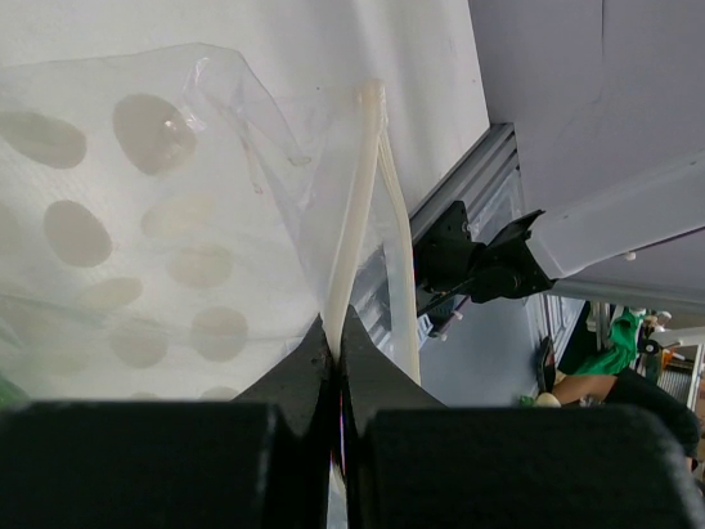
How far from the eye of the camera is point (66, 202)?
28.7 centimetres

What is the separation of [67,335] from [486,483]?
322mm

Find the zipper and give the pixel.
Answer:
(357,224)

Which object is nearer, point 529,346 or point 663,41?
point 663,41

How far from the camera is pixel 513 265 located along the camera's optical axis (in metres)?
0.513

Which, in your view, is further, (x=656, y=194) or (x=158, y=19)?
(x=656, y=194)

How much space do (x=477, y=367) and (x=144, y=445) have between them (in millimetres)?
770

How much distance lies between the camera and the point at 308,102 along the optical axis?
423 millimetres

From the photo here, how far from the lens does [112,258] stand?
0.313m

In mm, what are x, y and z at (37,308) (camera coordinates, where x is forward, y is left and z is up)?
(283, 181, -25)

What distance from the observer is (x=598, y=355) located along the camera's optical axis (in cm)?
140.0

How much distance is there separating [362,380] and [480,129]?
0.659 m

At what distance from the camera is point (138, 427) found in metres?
0.034

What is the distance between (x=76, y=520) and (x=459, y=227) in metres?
0.628

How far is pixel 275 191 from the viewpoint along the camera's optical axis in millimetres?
413

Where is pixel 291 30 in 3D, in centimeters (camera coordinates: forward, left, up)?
(40.0, 4.9, 18.9)

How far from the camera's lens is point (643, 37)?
613 mm

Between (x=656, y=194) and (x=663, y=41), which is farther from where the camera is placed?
(x=663, y=41)
